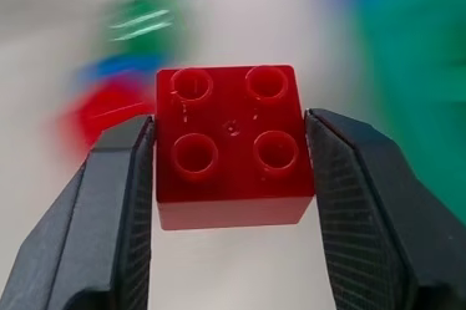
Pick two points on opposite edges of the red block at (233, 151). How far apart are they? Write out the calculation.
True size ≈ 3.4 cm
Edges: (229, 66), (237, 225)
Apparent size = √((237 - 229)² + (225 - 66)²) = 159 px
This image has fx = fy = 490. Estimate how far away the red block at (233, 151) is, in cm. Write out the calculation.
Distance = focal length · true size / apparent size = 490 · 3.4 / 159 = 10.5 cm
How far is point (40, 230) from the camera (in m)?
0.065
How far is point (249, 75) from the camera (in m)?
0.107
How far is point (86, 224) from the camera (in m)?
0.065
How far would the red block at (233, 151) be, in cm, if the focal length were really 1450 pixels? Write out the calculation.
Distance = focal length · true size / apparent size = 1450 · 3.4 / 159 = 31.0 cm
